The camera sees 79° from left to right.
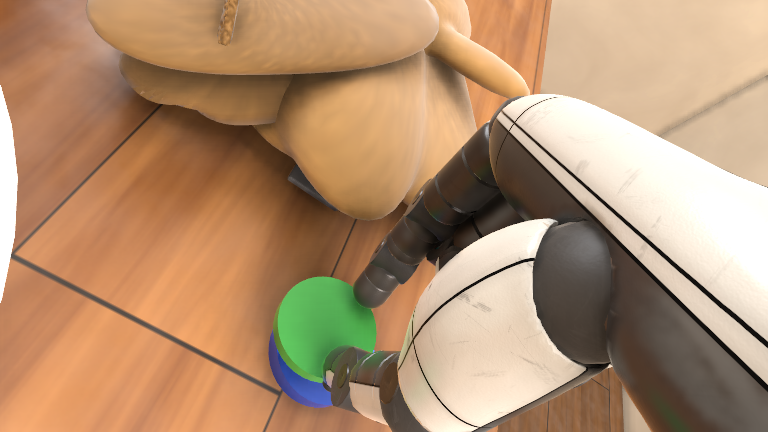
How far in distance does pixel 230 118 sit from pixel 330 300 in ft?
0.398

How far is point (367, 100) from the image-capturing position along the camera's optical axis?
29.8 centimetres

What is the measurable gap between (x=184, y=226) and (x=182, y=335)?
5.9 centimetres

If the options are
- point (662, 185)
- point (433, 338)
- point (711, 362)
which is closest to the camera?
point (711, 362)

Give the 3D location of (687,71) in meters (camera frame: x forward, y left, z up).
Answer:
(1.960, -1.266, 0.603)

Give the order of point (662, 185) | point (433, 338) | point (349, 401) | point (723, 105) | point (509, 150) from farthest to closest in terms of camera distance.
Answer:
point (723, 105) > point (349, 401) > point (509, 150) > point (433, 338) > point (662, 185)

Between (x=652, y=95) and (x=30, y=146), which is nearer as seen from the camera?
(x=30, y=146)

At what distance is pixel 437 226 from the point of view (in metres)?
0.216

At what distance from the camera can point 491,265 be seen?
4.22 inches

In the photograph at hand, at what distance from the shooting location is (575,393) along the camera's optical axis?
4.865 feet

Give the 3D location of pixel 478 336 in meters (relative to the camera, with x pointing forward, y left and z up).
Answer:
(0.107, -0.022, -0.027)

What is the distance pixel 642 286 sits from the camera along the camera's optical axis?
8.4 centimetres

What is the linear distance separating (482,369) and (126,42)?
0.225 m

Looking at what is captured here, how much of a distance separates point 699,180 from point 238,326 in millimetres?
221

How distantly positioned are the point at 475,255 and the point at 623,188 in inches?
1.39

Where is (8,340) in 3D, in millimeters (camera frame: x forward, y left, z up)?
(195, 156, -52)

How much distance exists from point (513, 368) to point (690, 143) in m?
2.328

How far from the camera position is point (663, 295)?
0.080 m

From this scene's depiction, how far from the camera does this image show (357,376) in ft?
0.567

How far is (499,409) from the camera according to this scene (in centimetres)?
11.6

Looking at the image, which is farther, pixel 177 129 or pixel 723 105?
pixel 723 105

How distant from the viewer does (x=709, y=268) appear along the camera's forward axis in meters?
0.076

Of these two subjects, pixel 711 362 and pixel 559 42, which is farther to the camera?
pixel 559 42
